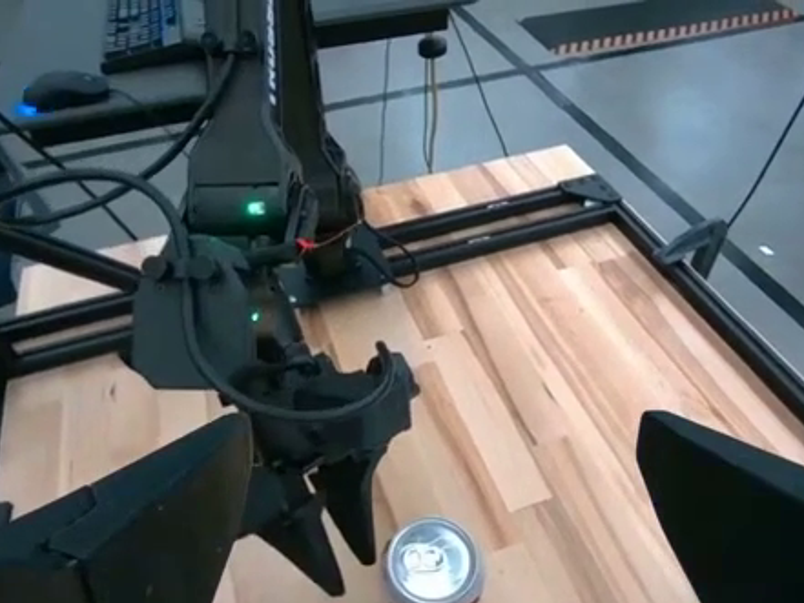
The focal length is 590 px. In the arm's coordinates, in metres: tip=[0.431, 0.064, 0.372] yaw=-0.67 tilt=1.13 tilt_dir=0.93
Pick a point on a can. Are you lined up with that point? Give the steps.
Can: pixel (434, 574)
Spot straight below the gripper: below the image
Offset right in the image ≈ -0.004 m
Offset up in the image ≈ 0.074 m
Image right, in the arm's axes = (cos(yaw), sin(yaw)) = (cos(-0.67), sin(-0.67)) = (0.784, -0.621)
Image up, in the arm's axes = (-sin(yaw), cos(yaw)) = (0.621, 0.784)
Move = offset right × image right + offset up × image up = -0.004 × (0.784, -0.621) + 0.074 × (0.621, 0.784) = (0.043, 0.060) m
Target = tip + move = (0.431, 0.064) + (0.043, 0.060) = (0.474, 0.124) m
Distance to move = √(0.043² + 0.060²) = 0.074 m
Lined up (within 0.02 m)? 0.074 ≥ 0.02, so no
